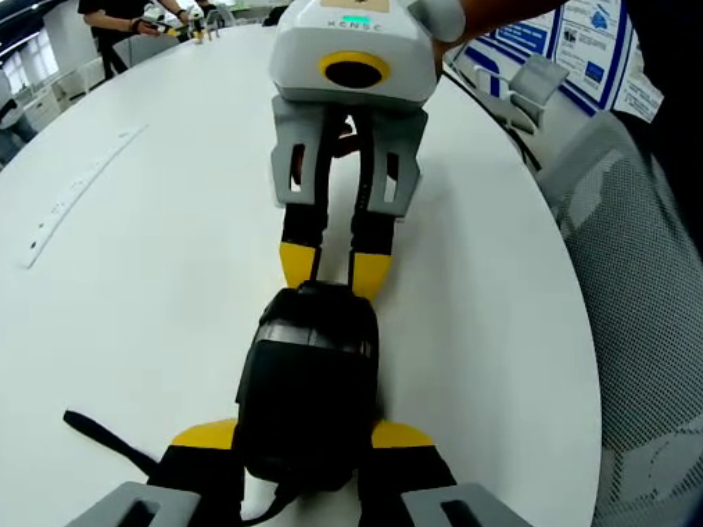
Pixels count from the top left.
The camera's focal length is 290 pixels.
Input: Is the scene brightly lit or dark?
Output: Brightly lit
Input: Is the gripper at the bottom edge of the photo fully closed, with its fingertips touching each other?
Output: No, its fingers are apart, on either side of a black object.
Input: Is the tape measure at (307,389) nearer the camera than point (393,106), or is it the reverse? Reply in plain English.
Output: It looks like the tape measure at (307,389) is nearer.
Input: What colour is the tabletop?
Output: White
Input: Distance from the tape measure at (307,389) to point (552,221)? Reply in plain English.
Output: They're about 0.347 m apart.
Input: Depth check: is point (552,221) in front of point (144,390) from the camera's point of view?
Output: nope
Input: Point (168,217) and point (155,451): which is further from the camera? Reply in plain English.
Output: That would be point (168,217).
